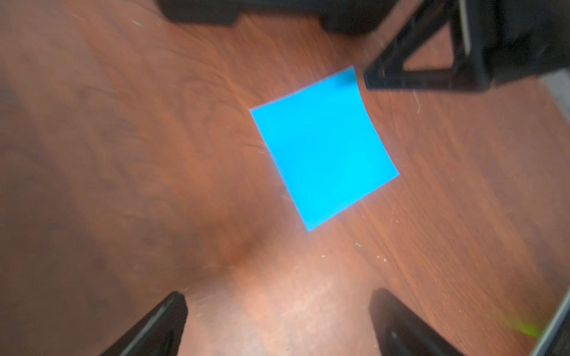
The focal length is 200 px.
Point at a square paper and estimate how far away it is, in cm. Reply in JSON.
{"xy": [333, 162], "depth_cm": 19.7}
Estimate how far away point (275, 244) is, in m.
0.171
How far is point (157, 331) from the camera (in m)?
0.072
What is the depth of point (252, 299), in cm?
15.9
